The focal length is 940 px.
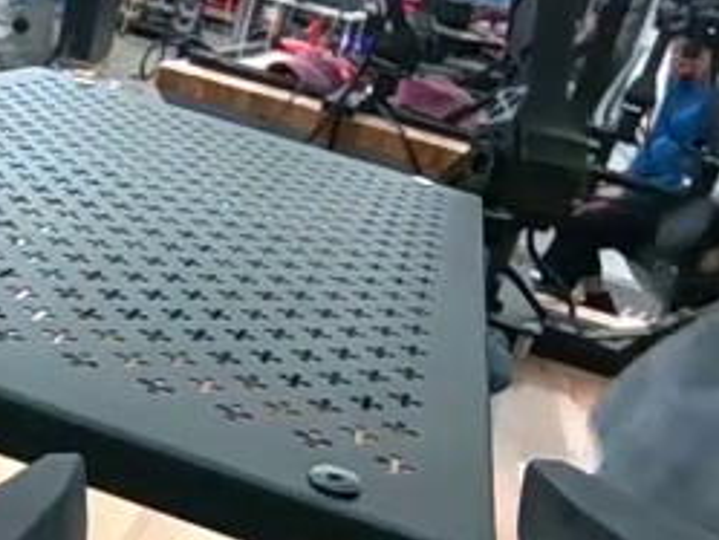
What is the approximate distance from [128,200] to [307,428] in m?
0.121

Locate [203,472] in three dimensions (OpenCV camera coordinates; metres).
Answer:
(-0.026, 0.034, 0.152)

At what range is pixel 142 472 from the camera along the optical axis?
0.153 meters

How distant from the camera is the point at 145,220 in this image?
0.253m

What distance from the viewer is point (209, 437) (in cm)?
15.8

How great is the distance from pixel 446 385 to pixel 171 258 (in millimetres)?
75

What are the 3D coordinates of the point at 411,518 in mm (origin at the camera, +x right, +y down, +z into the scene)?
(8, 41, 153)

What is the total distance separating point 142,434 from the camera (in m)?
0.154

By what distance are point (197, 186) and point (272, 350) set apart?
114 millimetres

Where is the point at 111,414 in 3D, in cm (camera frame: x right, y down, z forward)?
(-4.3, 2.5, 15.7)

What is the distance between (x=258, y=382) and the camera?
0.599 ft

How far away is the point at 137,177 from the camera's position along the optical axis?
28.9 cm

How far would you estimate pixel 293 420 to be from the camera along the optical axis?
0.171 m

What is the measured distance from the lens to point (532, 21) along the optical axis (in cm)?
73.2

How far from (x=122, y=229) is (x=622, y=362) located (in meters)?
0.664

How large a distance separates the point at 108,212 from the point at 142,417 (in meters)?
0.104

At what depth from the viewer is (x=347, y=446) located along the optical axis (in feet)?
0.555
